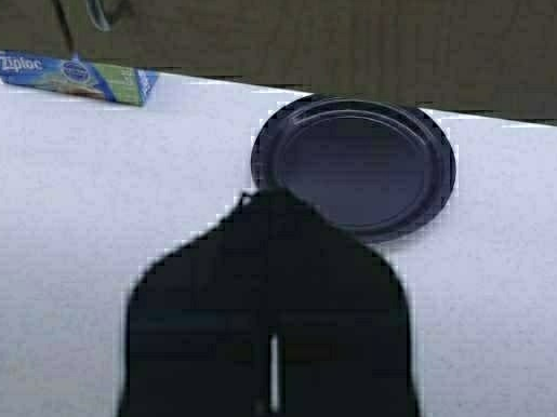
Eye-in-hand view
the point at (545, 339) depth (from camera) (millimetres): 549
depth at the point at (106, 321) (millimetres): 566
the point at (378, 198) camera range (millimetres): 627
camera-to-point at (514, 386) distance (millimetres): 527
point-to-point distance the point at (67, 405)–the point at (545, 339) (millimetres): 367
dist the point at (193, 223) to the point at (106, 321) (millimetres): 113
point-to-point distance the point at (378, 198)–the point at (520, 324) (millimetres): 161
